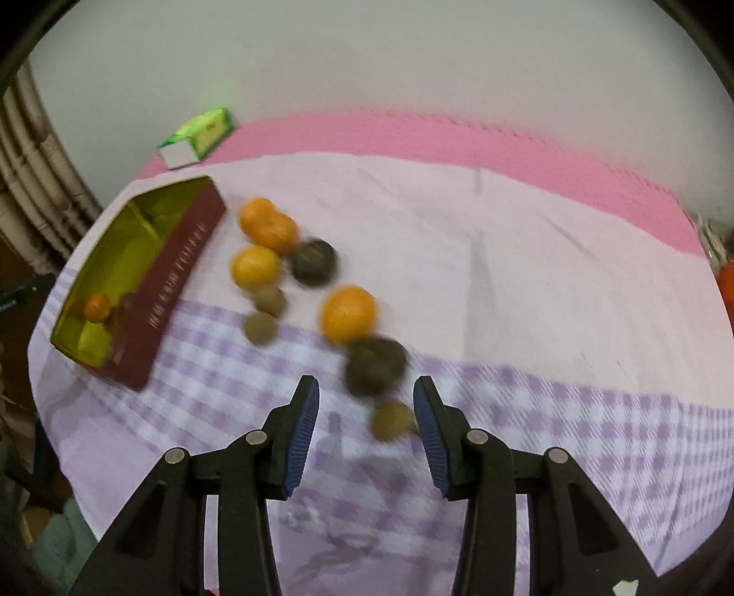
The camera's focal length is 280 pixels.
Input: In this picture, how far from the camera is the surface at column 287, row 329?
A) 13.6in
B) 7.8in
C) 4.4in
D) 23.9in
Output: B
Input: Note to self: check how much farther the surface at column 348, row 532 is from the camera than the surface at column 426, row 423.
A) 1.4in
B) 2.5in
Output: A
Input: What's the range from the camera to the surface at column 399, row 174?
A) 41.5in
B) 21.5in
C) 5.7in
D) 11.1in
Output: D
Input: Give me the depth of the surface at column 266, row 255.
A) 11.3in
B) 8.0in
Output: B
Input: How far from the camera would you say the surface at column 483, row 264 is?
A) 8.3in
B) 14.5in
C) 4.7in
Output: A
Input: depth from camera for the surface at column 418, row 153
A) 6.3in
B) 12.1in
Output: B
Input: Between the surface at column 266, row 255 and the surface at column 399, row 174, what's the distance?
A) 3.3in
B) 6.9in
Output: B
